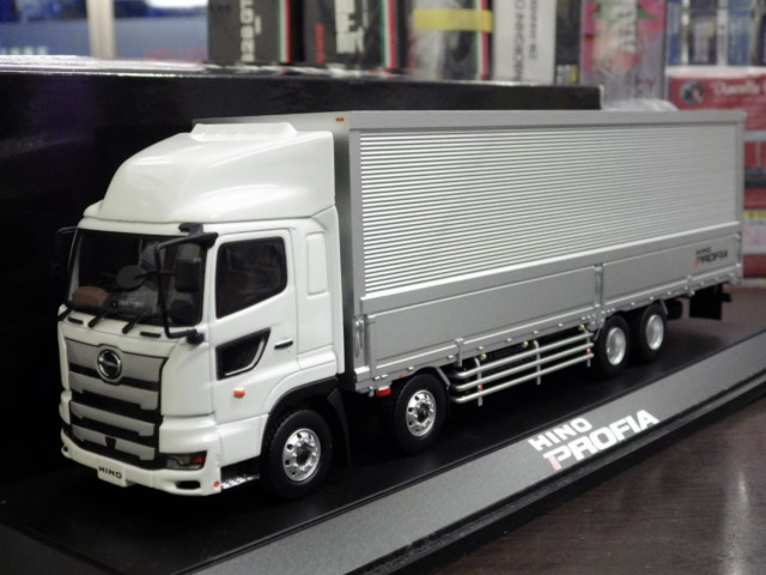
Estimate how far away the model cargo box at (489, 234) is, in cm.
36.5
